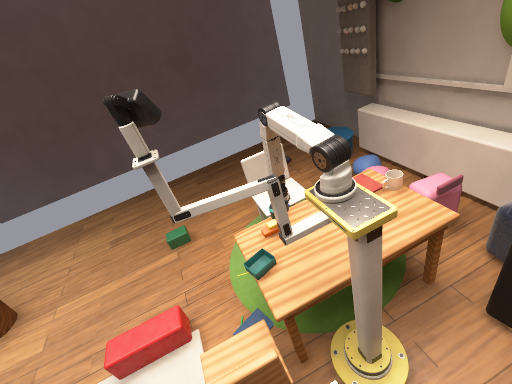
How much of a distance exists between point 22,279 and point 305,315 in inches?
116.56

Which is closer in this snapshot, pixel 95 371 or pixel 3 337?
pixel 95 371

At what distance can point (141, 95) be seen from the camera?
54.2 cm

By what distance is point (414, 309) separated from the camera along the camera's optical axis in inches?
57.50

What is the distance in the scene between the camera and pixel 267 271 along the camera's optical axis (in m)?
1.25

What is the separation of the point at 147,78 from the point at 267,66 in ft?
6.48

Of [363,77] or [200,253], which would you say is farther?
[363,77]

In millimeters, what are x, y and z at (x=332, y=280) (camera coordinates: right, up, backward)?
(333, -385, -1127)

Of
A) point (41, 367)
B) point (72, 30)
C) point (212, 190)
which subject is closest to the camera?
point (41, 367)

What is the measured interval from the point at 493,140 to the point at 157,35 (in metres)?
4.07

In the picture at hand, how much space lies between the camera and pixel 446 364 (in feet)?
4.03

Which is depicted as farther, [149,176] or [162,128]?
[162,128]

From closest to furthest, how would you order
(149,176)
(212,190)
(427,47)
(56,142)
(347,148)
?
(149,176), (347,148), (427,47), (212,190), (56,142)

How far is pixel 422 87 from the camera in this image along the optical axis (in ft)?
7.13

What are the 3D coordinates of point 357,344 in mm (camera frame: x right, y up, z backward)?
(508, -763, -1297)

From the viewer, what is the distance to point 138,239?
2725 millimetres

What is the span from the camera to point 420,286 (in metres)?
1.55

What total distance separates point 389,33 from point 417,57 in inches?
13.70

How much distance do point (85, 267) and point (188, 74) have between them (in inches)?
121.00

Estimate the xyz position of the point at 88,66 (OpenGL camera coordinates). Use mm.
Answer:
(-2319, 1737, -3588)

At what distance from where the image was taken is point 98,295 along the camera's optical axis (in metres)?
2.22

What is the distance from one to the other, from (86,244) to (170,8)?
10.898 ft

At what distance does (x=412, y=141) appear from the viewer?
7.269 feet
